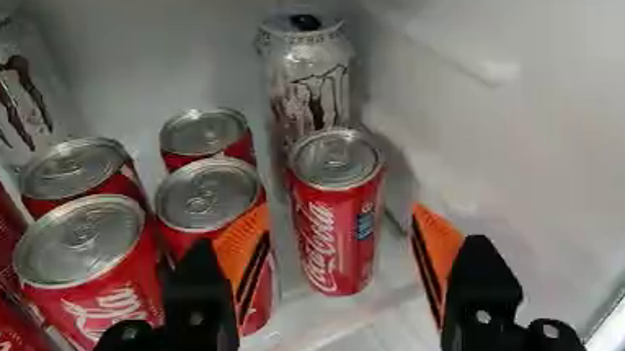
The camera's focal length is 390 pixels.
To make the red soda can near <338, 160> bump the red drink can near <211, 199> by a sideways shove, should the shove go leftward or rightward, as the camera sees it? leftward
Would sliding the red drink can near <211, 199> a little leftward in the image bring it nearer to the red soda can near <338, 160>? no
